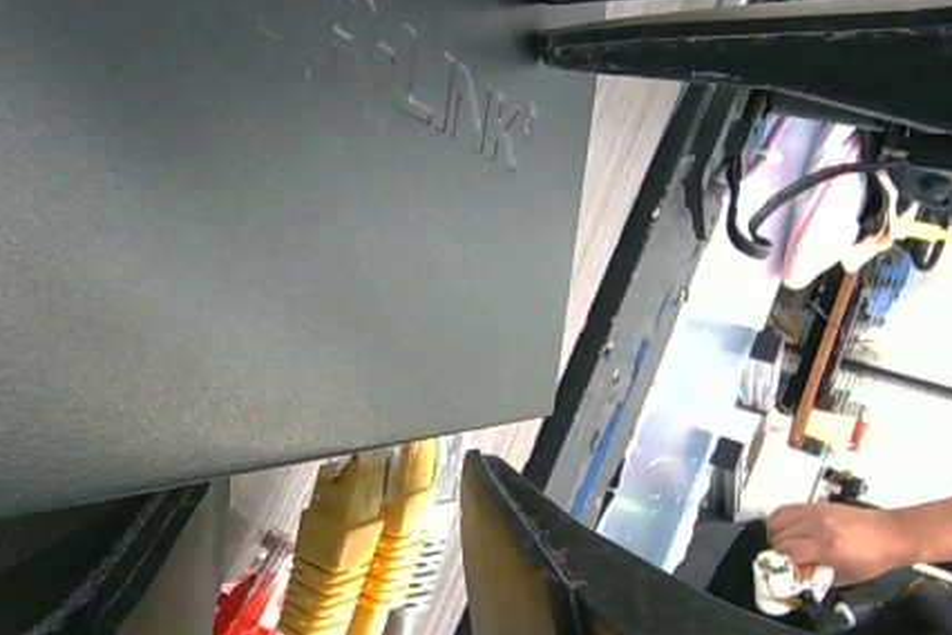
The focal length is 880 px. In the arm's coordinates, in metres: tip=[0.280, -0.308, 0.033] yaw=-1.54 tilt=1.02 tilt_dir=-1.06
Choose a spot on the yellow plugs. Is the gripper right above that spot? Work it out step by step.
Yellow plugs: at (360, 573)
Going straight down, the gripper lands at: (337, 463)
Gap right in the image ≈ -0.006 m, ignoring height (the point only appears right of the landing spot because of the viewpoint)
Gap up in the image ≈ -0.015 m
Image right, in the arm's axes = (cos(yaw), sin(yaw)) = (cos(-1.54), sin(-1.54)) = (0.031, -1.000)
Image up, in the arm's axes = (-sin(yaw), cos(yaw)) = (1.000, 0.031)
Move = gap right × image right + gap up × image up = -0.006 × (0.031, -1.000) + (-0.015) × (1.000, 0.031) = (-0.015, 0.006) m
New position = tip + move = (0.280, -0.308) + (-0.015, 0.006) = (0.265, -0.302) m
Length of the move = √((-0.015)² + 0.006²) = 0.016 m
Lined up (within 0.02 m)? 0.016 < 0.02, so yes
